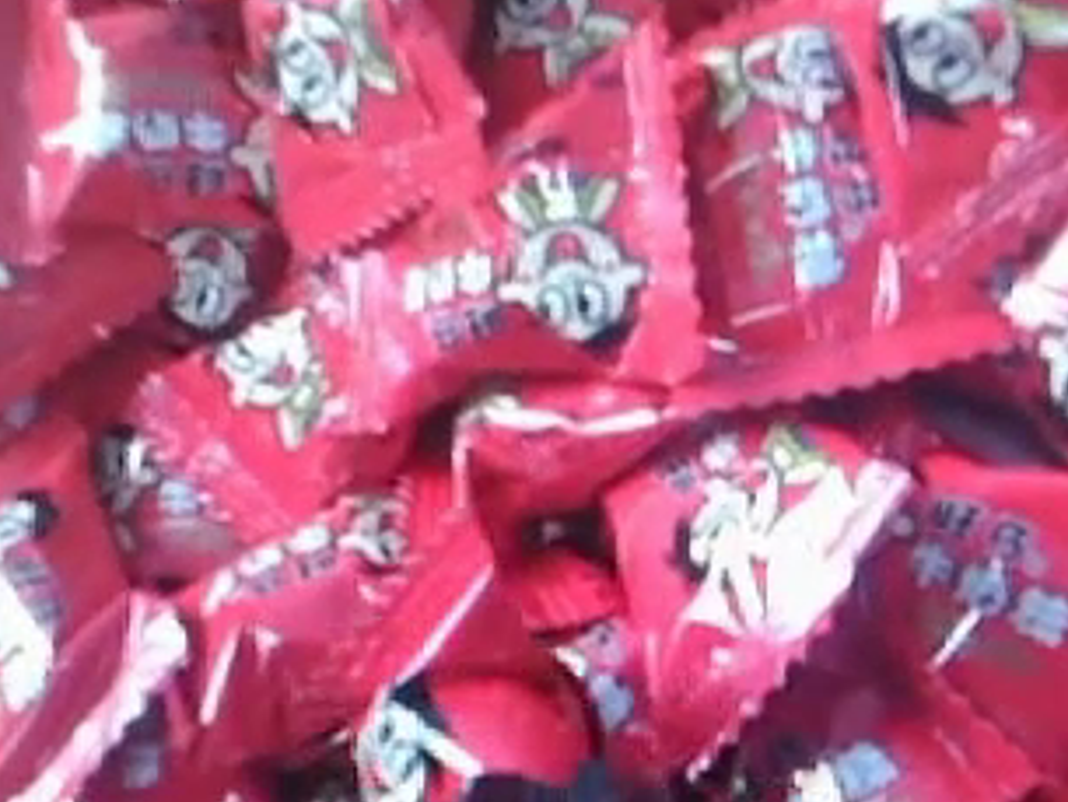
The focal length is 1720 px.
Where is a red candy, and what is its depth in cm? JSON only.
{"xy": [744, 534], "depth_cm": 14.2}
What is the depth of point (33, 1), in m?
0.178
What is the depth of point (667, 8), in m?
0.174
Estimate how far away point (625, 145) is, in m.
0.153
